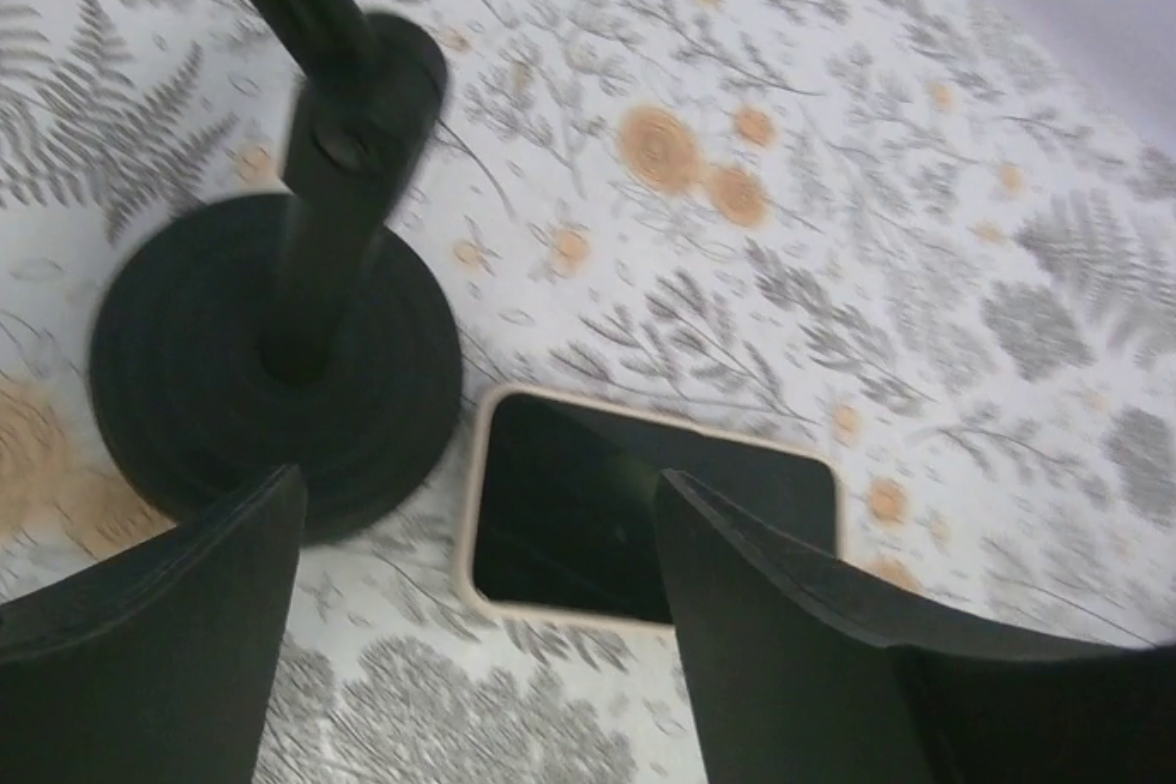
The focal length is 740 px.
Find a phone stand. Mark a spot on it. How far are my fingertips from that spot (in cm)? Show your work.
Where the fingertips would meet: at (482, 487), depth ~ 14.9 cm
Phone stand: at (274, 336), depth ~ 19.6 cm
Forward = object depth - fingertip depth = 19.6 - 14.9 = 4.7 cm
Right of the fingertips ~ -5.6 cm
Down from the fingertips ~ -3.4 cm
Straight-line distance = sqrt(forward**2 + right**2 + down**2) = sqrt(4.7**2 + (-5.6)**2 + (-3.4)**2) = 8.1 cm
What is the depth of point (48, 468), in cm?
20.4
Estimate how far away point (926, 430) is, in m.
0.32
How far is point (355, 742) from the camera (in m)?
0.21
